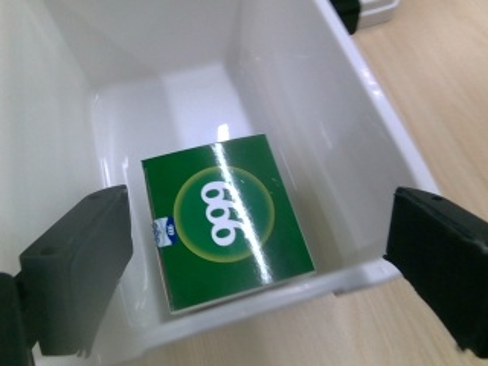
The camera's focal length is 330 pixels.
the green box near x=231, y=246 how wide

around 7.3 cm

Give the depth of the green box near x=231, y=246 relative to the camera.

around 17.0 cm

